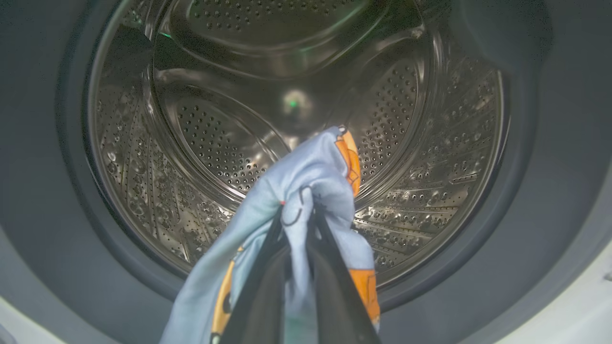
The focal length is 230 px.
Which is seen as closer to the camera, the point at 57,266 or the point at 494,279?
the point at 57,266

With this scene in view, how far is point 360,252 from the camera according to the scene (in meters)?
0.090

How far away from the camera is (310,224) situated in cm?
8.3

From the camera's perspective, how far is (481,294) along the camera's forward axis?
17.2 centimetres

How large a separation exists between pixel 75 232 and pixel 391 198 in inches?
17.87

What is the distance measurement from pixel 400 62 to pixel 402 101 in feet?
0.221

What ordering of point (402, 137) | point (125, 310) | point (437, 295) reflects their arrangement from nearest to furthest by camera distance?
point (125, 310) → point (437, 295) → point (402, 137)

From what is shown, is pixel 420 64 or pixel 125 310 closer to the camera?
pixel 125 310

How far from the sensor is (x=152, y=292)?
186mm

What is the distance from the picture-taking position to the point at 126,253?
0.180m

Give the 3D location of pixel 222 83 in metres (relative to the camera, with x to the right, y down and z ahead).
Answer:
(-0.140, -0.168, 0.386)

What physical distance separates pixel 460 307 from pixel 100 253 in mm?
269

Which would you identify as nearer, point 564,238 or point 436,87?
point 564,238

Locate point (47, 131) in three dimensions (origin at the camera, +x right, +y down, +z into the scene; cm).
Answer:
(-12.7, -2.6, 10.7)

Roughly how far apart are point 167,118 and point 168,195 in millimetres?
140

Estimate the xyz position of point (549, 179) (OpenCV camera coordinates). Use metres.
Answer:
(0.139, -0.003, 0.129)

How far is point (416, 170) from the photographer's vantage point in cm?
45.1

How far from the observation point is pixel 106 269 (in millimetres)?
156

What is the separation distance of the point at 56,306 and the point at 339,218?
15.7cm

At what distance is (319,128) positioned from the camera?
0.431m

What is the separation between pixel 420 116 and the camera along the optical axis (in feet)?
1.457

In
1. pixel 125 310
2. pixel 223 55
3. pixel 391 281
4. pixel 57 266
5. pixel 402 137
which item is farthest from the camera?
pixel 402 137

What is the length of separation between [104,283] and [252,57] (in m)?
0.349
